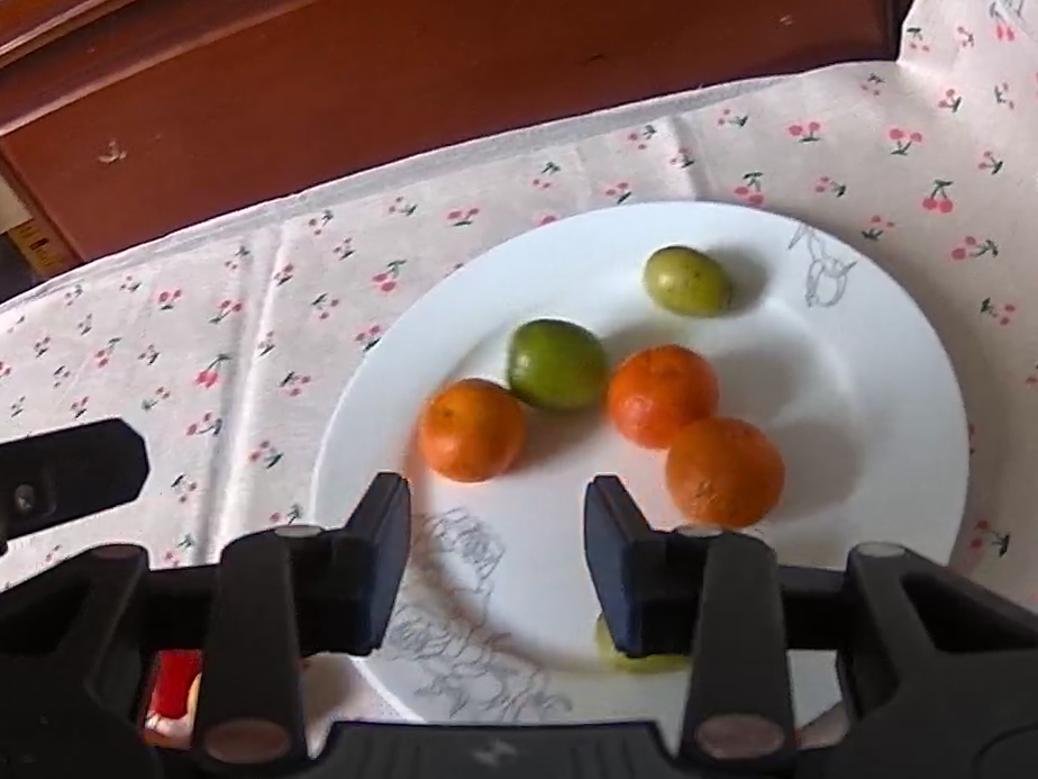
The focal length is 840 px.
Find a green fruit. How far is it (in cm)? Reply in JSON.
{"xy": [556, 360], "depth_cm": 26.0}
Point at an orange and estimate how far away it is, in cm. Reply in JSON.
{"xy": [662, 391], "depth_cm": 24.0}
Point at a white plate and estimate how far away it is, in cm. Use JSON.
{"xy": [830, 355], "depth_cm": 25.2}
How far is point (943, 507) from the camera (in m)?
0.199
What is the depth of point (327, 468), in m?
0.274
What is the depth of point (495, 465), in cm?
25.4
